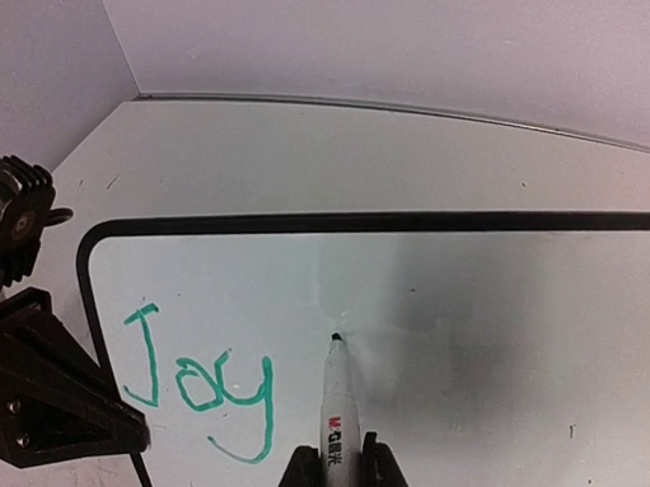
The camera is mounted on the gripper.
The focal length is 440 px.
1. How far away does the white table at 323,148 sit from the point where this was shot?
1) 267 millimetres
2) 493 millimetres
2
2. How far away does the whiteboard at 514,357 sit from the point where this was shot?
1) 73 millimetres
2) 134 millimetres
2
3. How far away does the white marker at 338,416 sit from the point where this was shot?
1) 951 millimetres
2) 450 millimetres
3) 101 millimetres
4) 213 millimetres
3
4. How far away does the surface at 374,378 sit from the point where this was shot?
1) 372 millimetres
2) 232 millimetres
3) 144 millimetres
3
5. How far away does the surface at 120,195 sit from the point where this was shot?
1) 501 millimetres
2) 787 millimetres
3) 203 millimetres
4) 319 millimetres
1
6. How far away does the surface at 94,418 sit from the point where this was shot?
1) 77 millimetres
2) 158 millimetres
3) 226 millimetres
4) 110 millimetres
2
